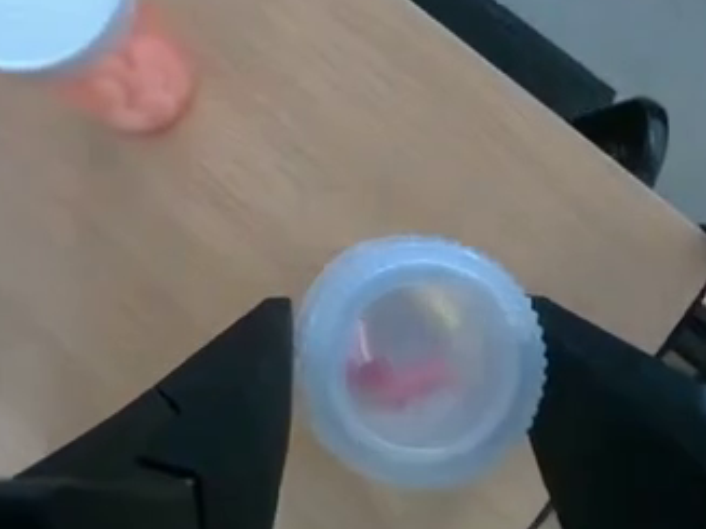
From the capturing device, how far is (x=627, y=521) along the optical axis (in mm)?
76

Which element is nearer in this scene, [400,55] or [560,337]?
[560,337]

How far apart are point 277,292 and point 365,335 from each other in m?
0.060

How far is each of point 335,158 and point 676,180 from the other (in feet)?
3.625

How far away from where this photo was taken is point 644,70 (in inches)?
43.87

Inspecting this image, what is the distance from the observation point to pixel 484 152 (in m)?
0.154

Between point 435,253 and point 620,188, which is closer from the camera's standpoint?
point 435,253

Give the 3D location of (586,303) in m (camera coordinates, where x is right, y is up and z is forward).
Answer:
(0.051, -0.008, 0.155)

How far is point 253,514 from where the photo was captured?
7.9 centimetres

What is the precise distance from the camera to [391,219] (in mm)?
153

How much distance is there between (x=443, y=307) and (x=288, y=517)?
0.262 feet

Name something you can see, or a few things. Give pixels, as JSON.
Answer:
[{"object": "clear vial", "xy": [419, 361]}]

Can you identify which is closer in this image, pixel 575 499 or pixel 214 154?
pixel 575 499

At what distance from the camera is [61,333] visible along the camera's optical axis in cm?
15.0

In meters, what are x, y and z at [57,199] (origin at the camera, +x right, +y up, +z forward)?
(-0.063, 0.014, 0.149)

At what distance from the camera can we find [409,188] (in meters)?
0.153

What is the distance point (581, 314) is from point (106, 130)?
0.363ft

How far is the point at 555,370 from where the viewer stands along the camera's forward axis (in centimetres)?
9.2
